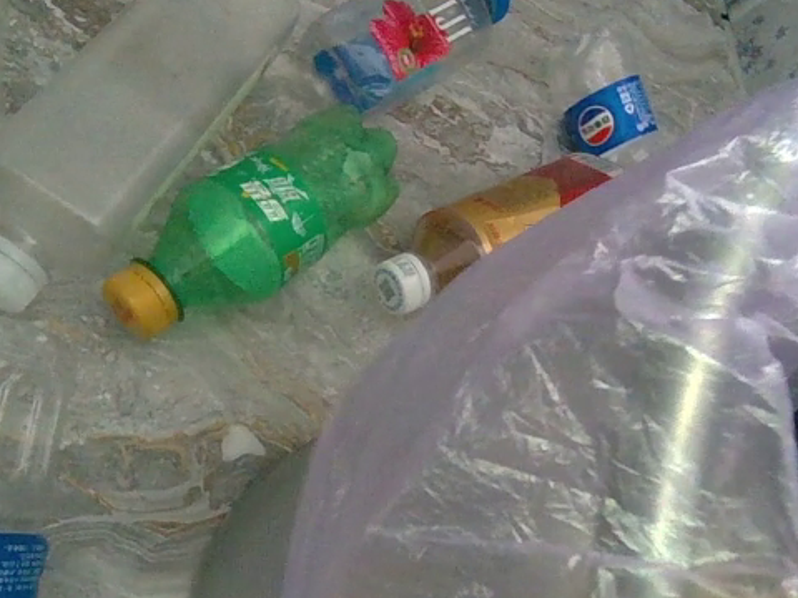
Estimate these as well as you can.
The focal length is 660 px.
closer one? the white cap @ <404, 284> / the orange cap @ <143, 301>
The orange cap, I think.
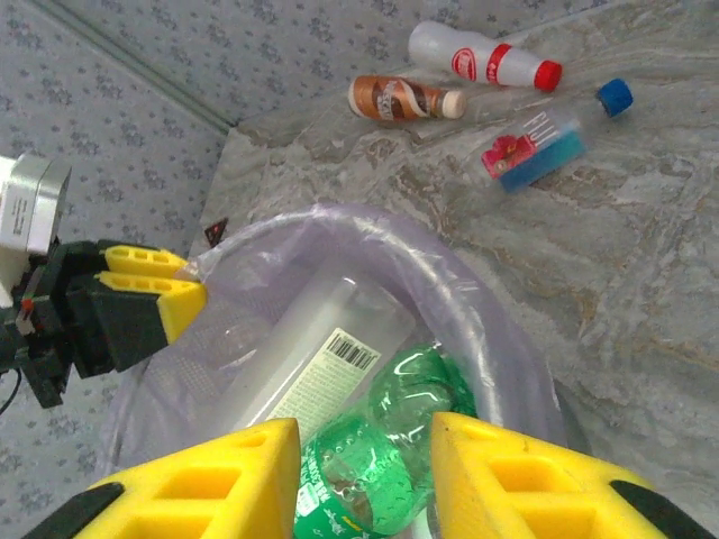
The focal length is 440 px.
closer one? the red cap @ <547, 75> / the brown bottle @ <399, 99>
The red cap, I think.
